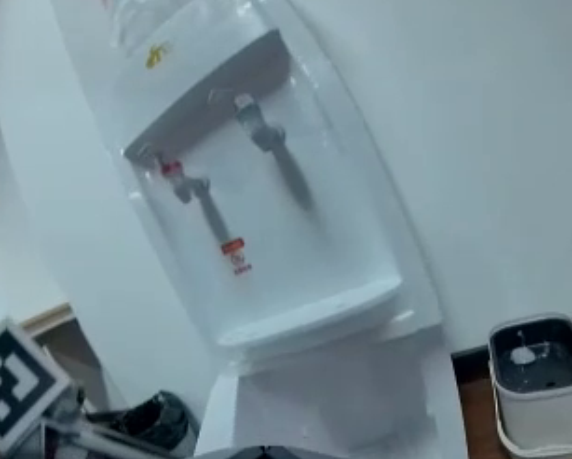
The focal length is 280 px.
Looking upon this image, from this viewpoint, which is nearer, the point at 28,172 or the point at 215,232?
the point at 215,232

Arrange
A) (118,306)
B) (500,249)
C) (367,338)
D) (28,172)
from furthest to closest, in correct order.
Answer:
(28,172)
(118,306)
(500,249)
(367,338)

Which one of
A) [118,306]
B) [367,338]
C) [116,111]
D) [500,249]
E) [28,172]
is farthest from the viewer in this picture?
[28,172]

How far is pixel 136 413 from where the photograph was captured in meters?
0.61

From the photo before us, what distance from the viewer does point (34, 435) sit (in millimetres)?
97

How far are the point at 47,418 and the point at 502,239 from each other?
73.0 cm

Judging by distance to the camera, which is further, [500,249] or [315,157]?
[500,249]

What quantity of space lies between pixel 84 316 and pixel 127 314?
24.5 cm

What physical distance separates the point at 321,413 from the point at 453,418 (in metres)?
0.22

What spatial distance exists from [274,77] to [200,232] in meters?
0.20

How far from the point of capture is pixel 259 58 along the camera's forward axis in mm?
298

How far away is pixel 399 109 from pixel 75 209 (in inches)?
33.16

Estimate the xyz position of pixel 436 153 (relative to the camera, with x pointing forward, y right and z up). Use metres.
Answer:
(0.560, 0.305, 0.166)

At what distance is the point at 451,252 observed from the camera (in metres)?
0.56

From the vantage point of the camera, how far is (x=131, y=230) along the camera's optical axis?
2.040 ft

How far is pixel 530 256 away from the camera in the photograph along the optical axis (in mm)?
503

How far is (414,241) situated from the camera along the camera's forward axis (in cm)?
26.1

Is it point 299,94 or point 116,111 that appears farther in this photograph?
point 116,111

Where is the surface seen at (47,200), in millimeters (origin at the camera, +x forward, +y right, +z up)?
(748, -744, 137)

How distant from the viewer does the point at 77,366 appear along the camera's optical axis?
1.28 meters

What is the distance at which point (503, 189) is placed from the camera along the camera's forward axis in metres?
0.52

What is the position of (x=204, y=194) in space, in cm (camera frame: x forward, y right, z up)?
(35.6, -10.3, 4.6)

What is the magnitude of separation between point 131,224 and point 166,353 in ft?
1.10
